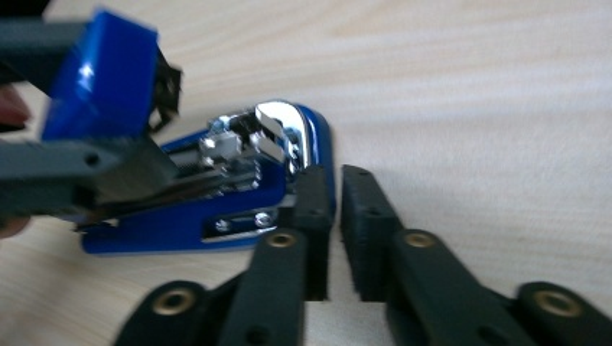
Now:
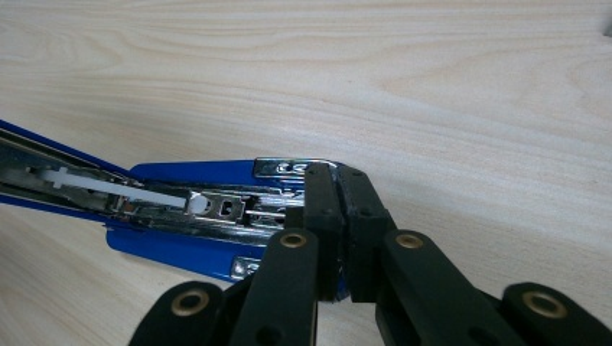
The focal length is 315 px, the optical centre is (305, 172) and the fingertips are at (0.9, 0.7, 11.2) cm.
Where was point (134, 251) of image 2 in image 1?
[113, 249]
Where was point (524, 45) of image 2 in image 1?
out of view
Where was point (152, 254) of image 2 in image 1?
[129, 247]
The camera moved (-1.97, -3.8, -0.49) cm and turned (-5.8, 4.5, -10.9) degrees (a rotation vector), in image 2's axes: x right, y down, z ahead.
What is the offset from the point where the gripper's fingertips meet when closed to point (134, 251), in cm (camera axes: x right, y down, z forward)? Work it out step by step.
Match in image 1: (113, 249)
Lens distortion: small
Corrected for the turn = (113, 249) rotated by (5.8, -4.5, 10.9) degrees = (72, 178)
Parallax in y = 178 - 251 = -73 px
Pixels from centre = 178 - 172 = 6 px
Depth = (focal length * move down - pixels from centre * move ahead) / parallax = (315 * (-3.8) - 6 * (-0.49)) / (-73) = (-1197 - (-2.94)) / (-73) = -1194.06 / (-73) = 16.4 cm
Right of the camera = (x - centre x) * depth / focal length = (134 - 305) * 16.4 / 315 = -8.9 cm
Down from the camera = (y - centre y) * depth / focal length = (251 - 172) * 16.4 / 315 = 4.1 cm
Offset = (right, down, depth) - fingertips = (-8.9, 4.1, 16.4) - (0.9, 0.7, 11.2) = (-9.8, 3.4, 5.2) cm
Between the fingers? no
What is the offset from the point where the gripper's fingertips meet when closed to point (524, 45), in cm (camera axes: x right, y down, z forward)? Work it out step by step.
Match in image 1: out of view, so can't triangulate
Estimated depth ≈ 13.7 cm
Right of the camera = (x - centre x) * depth / focal length = (524 - 305) * 13.7 / 315 = 9.5 cm
Down from the camera = (y - centre y) * depth / focal length = (45 - 172) * 13.7 / 315 = -5.5 cm
Offset = (right, down, depth) - fingertips = (9.5, -5.5, 13.7) - (0.9, 0.7, 11.2) = (8.6, -6.2, 2.5) cm
Between the fingers? no
